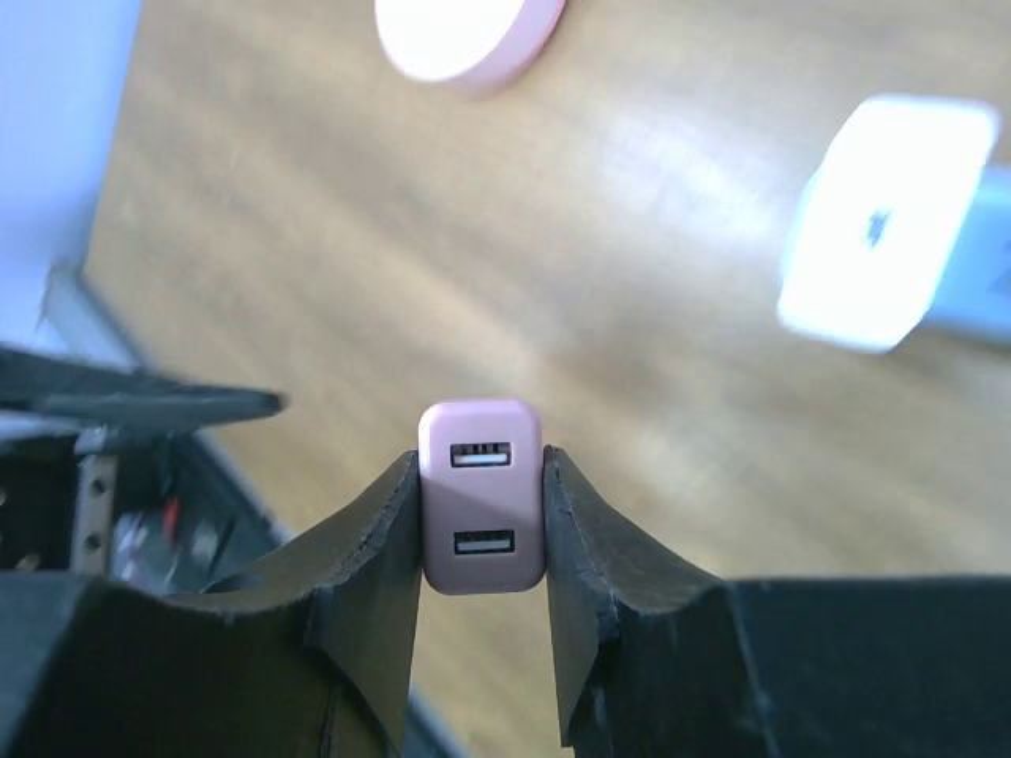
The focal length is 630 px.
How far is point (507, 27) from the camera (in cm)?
27.8
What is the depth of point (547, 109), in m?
0.300
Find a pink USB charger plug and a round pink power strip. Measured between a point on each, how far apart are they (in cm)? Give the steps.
Pink USB charger plug: at (479, 446), depth ≈ 13.0 cm
Round pink power strip: at (471, 46), depth ≈ 29.0 cm
Difference in the image plane ≈ 17.1 cm
Depth difference = 29.0 − 13.0 = 16.0 cm
Straight-line distance = √(difference in the image plane² + depth difference²) = √(17.1² + 16.0²) = 23.4 cm
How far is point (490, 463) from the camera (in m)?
0.127
